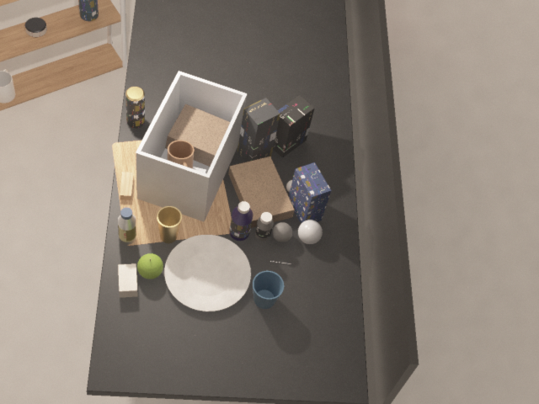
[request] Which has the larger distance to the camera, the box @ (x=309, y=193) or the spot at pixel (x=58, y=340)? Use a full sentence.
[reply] Depth comparison of the box @ (x=309, y=193) and the spot at pixel (x=58, y=340): the farther is the spot at pixel (x=58, y=340).
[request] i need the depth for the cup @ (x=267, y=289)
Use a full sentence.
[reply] From where the picture was taken, the cup @ (x=267, y=289) is about 2.3 meters away.
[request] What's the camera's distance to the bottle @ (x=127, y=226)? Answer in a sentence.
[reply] The distance between the camera and the bottle @ (x=127, y=226) comes out to 2.2 meters.
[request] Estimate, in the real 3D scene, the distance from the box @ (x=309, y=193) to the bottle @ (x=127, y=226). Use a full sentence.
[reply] The bottle @ (x=127, y=226) lies at a distance from the box @ (x=309, y=193) of about 0.5 meters.
